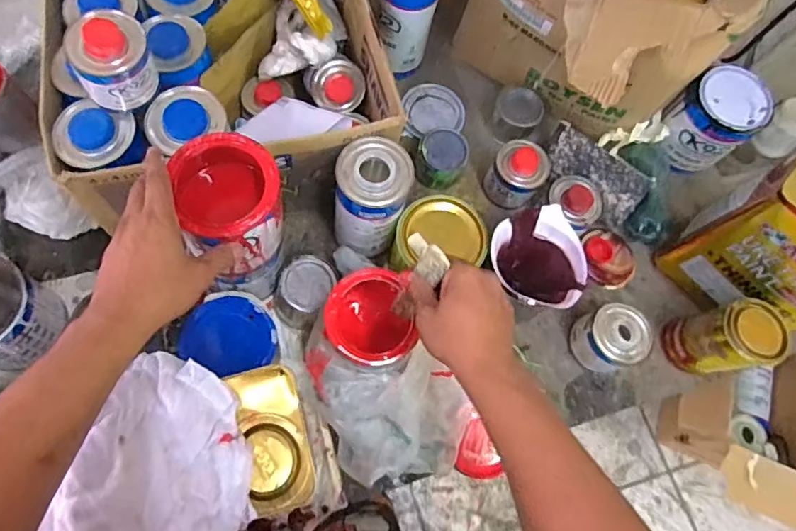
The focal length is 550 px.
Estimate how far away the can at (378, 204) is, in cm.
65.6
